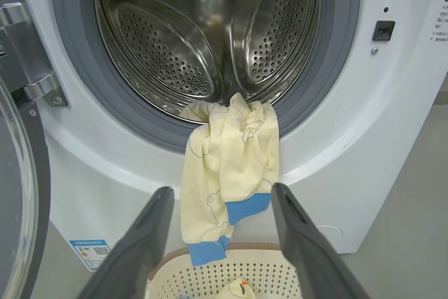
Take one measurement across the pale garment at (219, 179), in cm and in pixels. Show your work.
Actual size: about 14.0 cm
Endpoints: (182, 179), (277, 179)
Size in pixels = 277 - 182 = 95 px
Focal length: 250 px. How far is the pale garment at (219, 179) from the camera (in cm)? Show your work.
Distance from the camera = focal length * actual size / size in pixels = 250 * 14.0 / 95 = 36.8 cm
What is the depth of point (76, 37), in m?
0.256
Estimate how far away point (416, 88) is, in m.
0.299
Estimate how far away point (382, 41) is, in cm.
28.0
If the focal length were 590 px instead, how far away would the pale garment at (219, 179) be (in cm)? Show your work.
Distance from the camera = focal length * actual size / size in pixels = 590 * 14.0 / 95 = 86.9 cm
